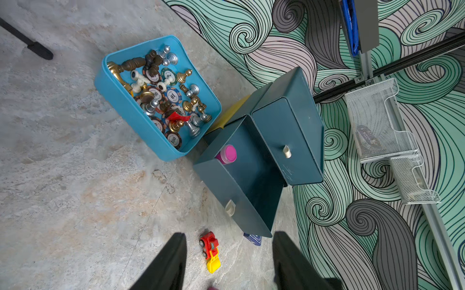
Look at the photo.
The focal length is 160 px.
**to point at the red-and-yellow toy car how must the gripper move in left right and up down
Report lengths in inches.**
Left 1.6 inches / down 8.9 inches

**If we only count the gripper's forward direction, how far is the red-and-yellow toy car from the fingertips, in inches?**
6.1 inches

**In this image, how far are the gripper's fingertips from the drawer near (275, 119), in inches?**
9.6 inches

